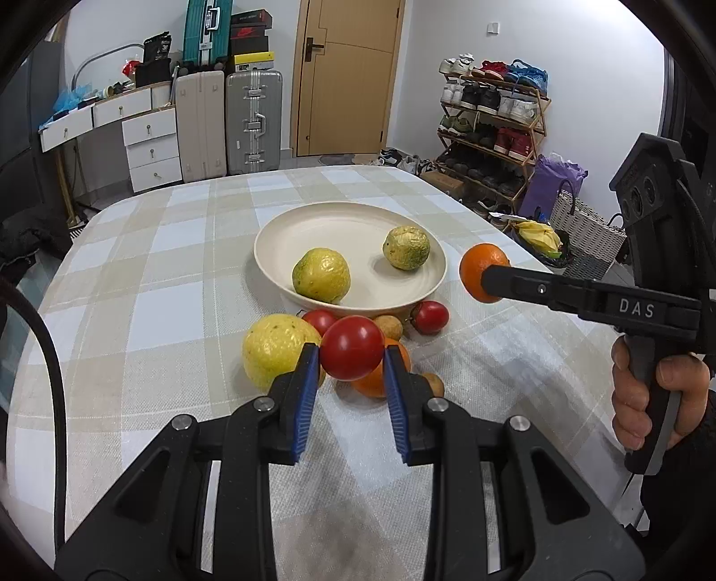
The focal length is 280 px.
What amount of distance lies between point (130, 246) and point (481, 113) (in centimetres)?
173.0

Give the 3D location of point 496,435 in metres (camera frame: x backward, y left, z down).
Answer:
(-0.065, -0.044, 0.047)

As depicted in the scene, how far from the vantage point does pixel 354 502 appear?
0.392ft

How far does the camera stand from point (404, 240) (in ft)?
0.85

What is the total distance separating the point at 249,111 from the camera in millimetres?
1318

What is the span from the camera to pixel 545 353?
0.22m

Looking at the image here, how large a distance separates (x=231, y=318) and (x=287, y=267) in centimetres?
8.0

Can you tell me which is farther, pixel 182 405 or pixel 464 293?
pixel 464 293

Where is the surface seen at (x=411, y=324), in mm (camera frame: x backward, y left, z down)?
(-233, -52, 38)

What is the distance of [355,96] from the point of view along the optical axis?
2032mm

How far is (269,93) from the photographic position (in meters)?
1.30

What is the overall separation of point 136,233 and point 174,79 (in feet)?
4.82

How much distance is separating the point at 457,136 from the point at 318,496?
185.8cm

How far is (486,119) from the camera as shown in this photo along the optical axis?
4.462 feet

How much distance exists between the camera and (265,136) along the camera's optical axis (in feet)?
4.79

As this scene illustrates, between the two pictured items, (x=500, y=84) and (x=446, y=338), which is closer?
(x=446, y=338)

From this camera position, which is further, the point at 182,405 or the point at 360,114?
the point at 360,114

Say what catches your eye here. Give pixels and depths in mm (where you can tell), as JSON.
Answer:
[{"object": "small brown fruit", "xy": [389, 325]}, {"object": "cream plate", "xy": [312, 233], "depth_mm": 323}, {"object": "checked tablecloth", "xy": [147, 286], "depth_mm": 230}, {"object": "yellow fruit", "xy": [273, 349], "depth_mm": 142}, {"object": "red tomato", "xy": [351, 347], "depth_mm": 112}]
